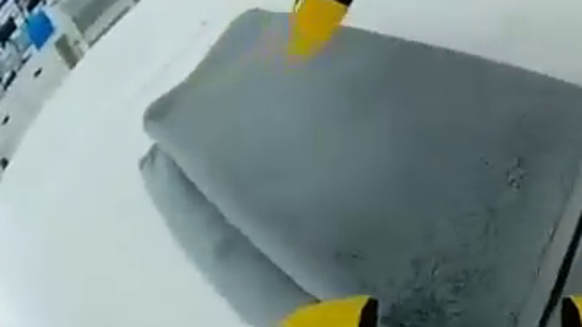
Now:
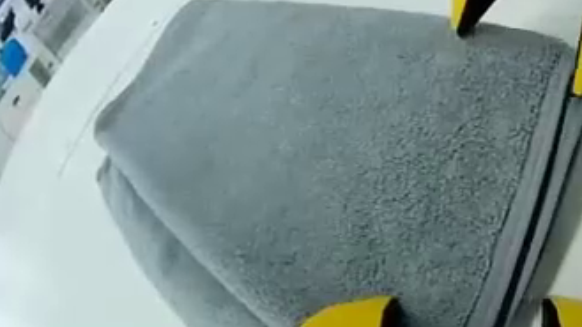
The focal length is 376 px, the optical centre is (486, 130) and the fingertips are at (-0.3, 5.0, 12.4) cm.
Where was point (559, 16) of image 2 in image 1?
out of view
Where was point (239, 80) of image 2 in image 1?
[301, 93]
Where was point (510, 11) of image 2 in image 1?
[557, 64]
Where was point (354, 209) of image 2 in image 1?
[416, 216]
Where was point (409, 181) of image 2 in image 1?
[467, 196]
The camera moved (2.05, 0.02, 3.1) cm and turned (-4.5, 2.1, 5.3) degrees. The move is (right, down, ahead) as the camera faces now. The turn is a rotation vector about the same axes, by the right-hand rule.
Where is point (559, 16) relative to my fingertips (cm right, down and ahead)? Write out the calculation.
Match in image 1: out of view, so can't triangulate
Estimated depth ≈ 21.1 cm
Right of the camera ≈ 4.3 cm
Down from the camera ≈ -6.7 cm
Offset = (right, down, depth) − fingertips = (4.3, -6.7, 21.1) − (-0.3, 5.0, 12.4) = (4.6, -11.7, 8.7) cm
Is that point where the fingertips would close? no
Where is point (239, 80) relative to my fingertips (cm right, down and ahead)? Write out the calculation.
Match in image 1: (301, 93)
Lens distortion: too large to triangulate
Estimated depth ≈ 18.8 cm
Right of the camera ≈ -14.7 cm
Down from the camera ≈ -3.0 cm
Offset = (right, down, depth) − fingertips = (-14.7, -3.0, 18.8) − (-0.3, 5.0, 12.4) = (-14.4, -8.0, 6.4) cm
Is that point where the fingertips would close? no
